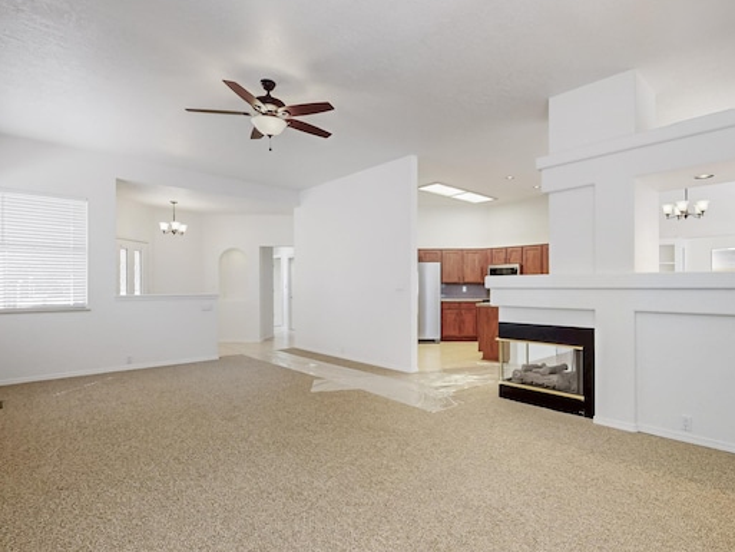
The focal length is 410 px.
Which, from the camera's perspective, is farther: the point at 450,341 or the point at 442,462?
the point at 450,341

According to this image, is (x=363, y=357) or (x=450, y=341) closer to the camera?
(x=363, y=357)

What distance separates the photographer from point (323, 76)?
3.68 metres

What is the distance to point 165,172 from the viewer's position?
6.25 m

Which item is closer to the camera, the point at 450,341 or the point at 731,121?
the point at 731,121

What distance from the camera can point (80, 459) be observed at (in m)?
2.77

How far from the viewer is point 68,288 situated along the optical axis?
5.34m

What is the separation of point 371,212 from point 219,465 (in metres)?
4.52

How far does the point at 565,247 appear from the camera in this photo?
13.3ft

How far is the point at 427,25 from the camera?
3001 millimetres

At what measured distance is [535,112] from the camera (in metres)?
4.54

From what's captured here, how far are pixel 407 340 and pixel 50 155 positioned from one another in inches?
214

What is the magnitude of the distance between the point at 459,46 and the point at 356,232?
3.75 m

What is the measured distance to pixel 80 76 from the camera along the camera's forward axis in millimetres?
3580

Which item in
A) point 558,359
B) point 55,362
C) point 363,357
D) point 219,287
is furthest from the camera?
point 219,287

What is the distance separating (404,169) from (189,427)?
431 centimetres

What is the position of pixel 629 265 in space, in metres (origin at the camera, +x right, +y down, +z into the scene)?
(2.28, -0.08, 3.64)

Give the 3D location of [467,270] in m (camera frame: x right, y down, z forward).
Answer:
(2.35, -0.13, 9.70)

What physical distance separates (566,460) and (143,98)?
16.1 feet

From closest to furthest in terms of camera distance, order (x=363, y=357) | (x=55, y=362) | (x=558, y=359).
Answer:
(x=558, y=359)
(x=55, y=362)
(x=363, y=357)

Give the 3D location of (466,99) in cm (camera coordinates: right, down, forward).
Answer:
(99, -178, 419)

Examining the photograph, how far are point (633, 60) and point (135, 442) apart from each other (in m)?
5.15

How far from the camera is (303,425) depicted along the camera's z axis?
11.6 ft
